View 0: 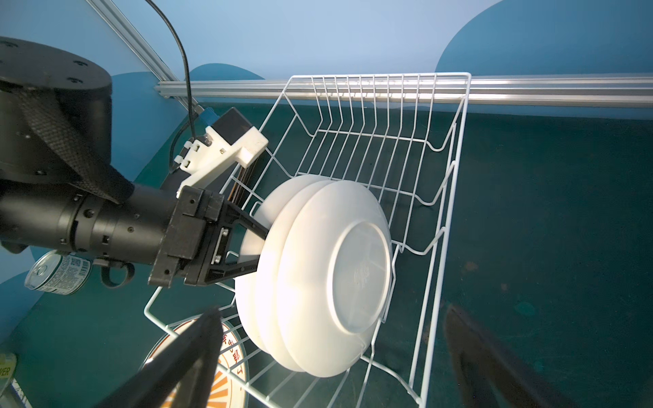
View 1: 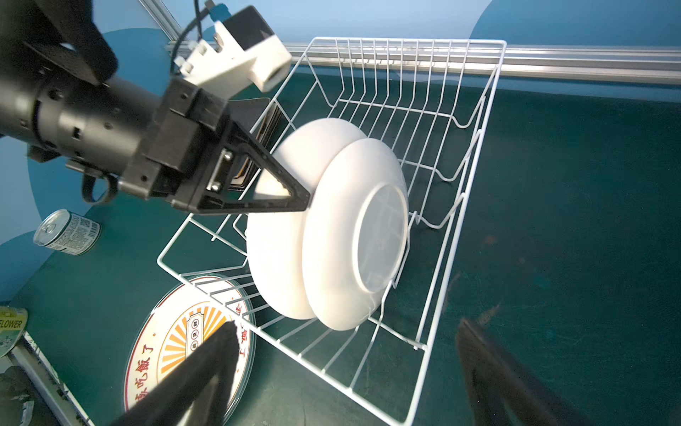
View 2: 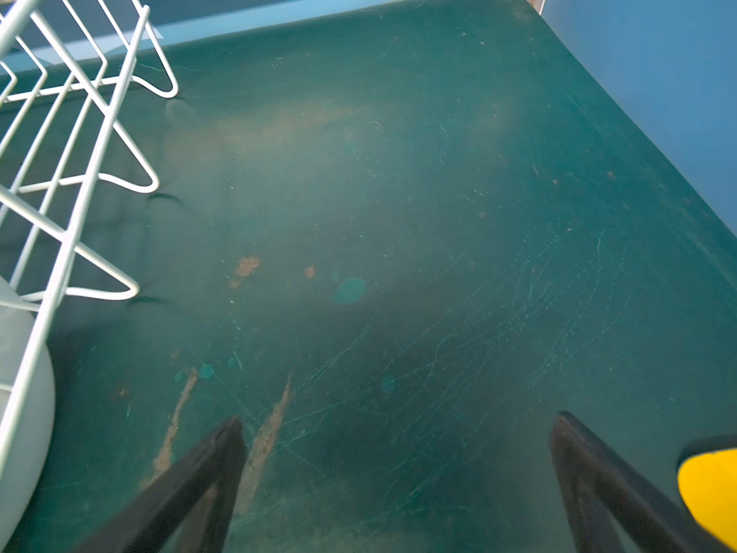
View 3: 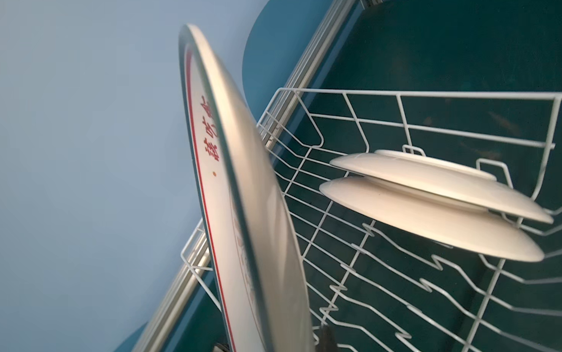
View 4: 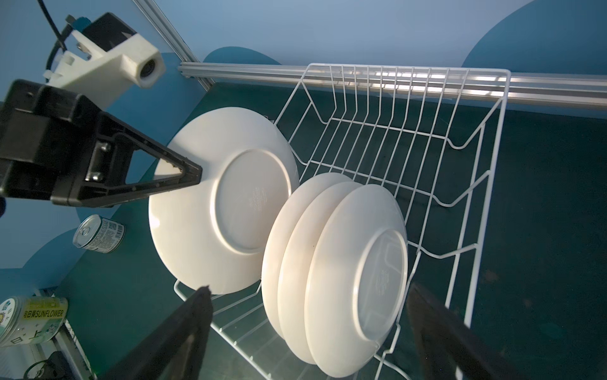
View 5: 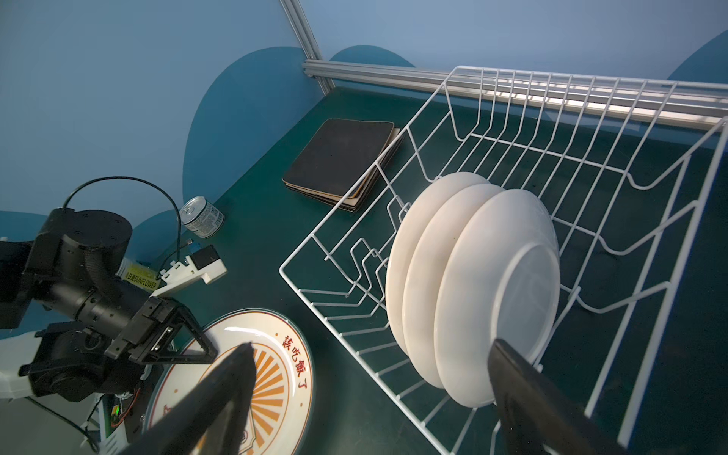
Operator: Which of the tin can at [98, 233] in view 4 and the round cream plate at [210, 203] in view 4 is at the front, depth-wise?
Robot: round cream plate
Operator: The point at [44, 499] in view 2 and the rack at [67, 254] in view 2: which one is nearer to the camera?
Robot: rack at [67, 254] in view 2
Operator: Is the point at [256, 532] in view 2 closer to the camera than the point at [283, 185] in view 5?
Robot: yes
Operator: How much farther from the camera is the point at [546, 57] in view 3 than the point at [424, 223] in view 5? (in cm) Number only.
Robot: 8.6
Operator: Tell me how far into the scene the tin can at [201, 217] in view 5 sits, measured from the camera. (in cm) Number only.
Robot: 58.7
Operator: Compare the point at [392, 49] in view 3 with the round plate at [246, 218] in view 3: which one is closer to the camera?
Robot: round plate at [246, 218] in view 3
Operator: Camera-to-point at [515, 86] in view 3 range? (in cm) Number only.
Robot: 32.0
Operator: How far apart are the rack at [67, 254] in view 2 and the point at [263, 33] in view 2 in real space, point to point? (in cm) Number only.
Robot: 28.5
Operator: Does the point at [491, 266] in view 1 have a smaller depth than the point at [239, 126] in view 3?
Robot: no
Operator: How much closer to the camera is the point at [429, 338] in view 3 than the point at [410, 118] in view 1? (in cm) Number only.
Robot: 37.9
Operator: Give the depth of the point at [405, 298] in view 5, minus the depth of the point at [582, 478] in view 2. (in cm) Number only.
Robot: 13.3
